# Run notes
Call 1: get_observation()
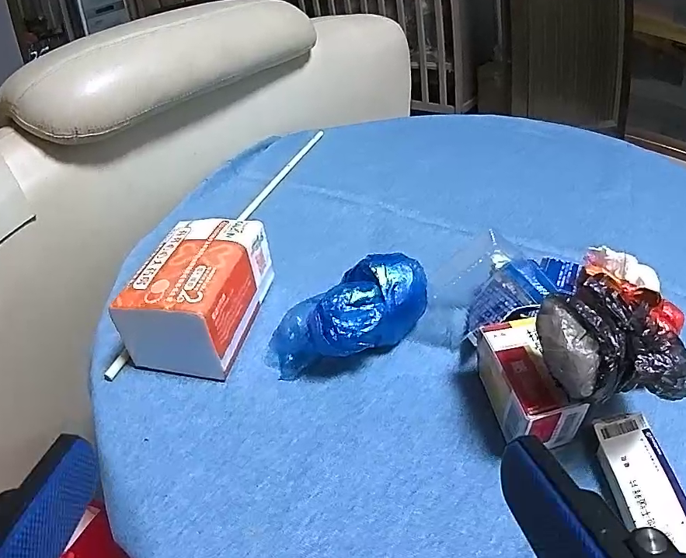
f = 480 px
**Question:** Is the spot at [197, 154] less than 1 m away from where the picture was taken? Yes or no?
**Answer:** Yes

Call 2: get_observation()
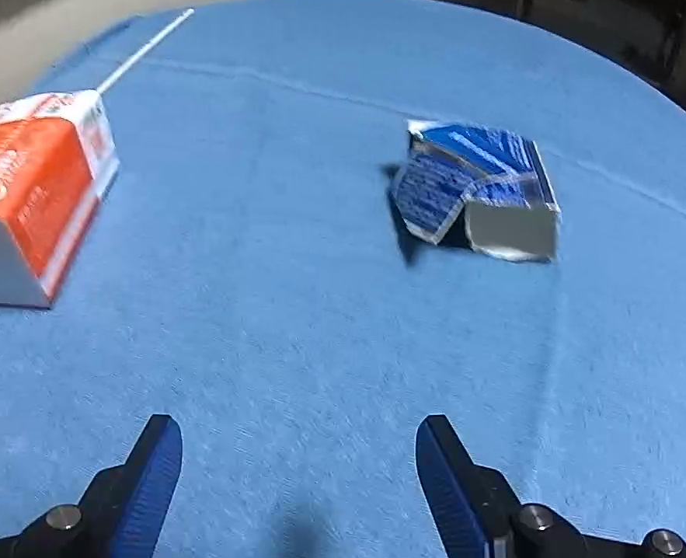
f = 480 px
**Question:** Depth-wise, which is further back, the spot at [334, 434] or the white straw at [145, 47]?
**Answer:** That's the white straw at [145, 47].

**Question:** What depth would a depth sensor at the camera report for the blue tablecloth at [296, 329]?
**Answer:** Somewhere near 0.256 m.

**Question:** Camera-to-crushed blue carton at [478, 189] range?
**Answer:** Roughly 0.283 m.

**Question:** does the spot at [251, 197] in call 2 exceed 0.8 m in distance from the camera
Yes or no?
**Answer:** No

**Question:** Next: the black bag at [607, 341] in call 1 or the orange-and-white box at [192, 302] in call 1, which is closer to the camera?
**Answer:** The black bag, by the look of it.

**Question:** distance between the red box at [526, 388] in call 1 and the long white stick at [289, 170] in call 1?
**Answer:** I'd say 0.508 m.

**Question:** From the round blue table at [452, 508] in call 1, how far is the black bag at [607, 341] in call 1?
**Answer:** Roughly 0.138 m in a straight line.

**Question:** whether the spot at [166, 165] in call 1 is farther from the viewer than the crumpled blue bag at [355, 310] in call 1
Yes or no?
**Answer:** Yes

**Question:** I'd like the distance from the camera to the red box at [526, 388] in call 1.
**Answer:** Roughly 0.280 m.

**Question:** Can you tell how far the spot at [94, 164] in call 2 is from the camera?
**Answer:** 0.299 m, roughly.

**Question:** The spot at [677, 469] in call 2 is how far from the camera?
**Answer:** The spot at [677, 469] in call 2 sits about 0.208 m away.

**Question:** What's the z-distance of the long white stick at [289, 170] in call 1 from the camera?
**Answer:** I'd say 0.692 m.

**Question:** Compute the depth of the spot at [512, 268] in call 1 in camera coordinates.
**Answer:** Depth: 0.389 m.

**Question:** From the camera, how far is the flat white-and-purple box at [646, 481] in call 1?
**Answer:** It's roughly 0.243 m from the lens.

